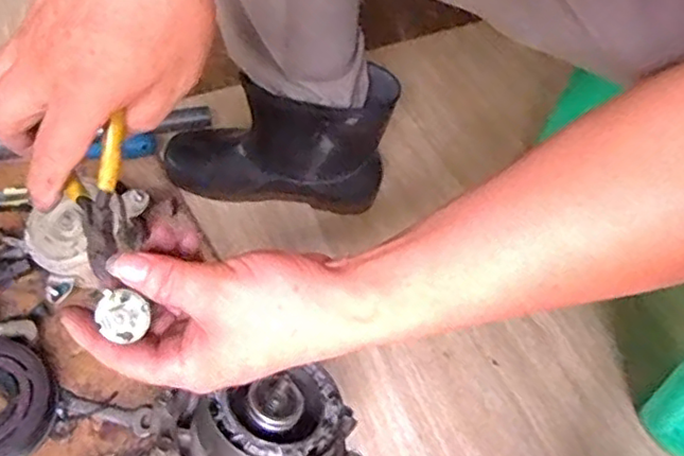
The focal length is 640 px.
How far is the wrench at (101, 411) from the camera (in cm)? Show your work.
Opposite edges: (58, 405), (155, 423)
Real span parallel to the image plane ≈ 8.8 cm
Span in the image = √((155 - 58)² + (423 - 405)²) = 99 px
Distance from the camera = focal length × real span / span in the image = 640 × 8.8 / 99 = 56.9 cm
